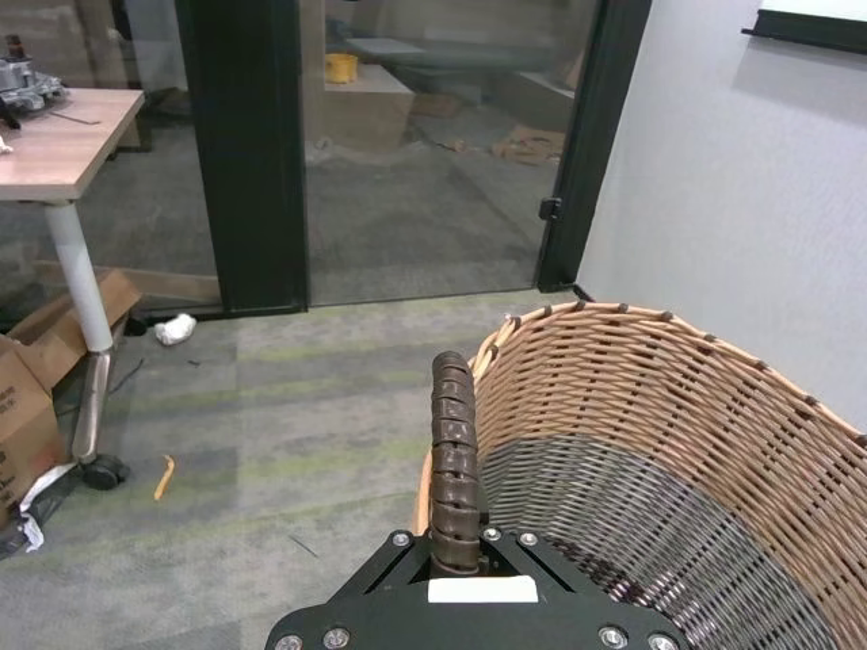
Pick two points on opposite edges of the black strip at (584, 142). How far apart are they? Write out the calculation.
Real span ≈ 15.6 cm
Edges: (566, 138), (609, 149)
Apparent span = √((609 - 566)² + (149 - 138)²) = 44 px
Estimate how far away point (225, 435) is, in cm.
138.0
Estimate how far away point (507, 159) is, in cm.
180.3
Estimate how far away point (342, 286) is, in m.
1.90
